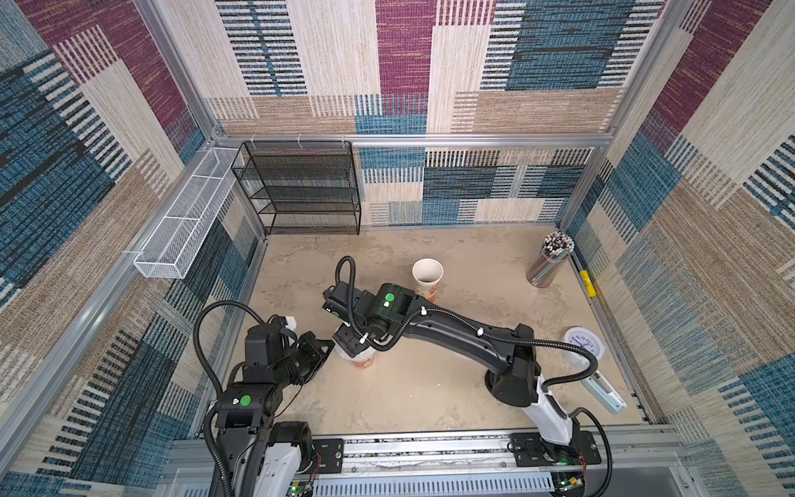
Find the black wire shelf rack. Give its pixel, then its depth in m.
(295, 187), 1.125 m
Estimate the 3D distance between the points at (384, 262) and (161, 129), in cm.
71.6
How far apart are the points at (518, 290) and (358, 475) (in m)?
0.716
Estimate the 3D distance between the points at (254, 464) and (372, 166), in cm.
87.3
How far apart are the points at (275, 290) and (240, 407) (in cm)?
61.9
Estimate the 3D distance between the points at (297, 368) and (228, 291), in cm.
57.6
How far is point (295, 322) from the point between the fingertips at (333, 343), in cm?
10.4
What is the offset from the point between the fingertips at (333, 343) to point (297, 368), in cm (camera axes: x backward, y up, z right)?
13.1, -1.2, -4.1
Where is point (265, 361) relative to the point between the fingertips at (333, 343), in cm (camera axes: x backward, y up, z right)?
20.5, 2.6, -7.2
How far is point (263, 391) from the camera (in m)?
0.496
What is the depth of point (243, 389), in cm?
49.9
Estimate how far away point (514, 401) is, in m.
0.549
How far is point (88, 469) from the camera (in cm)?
56.9
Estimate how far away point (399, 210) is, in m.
1.217
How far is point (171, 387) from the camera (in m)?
0.779
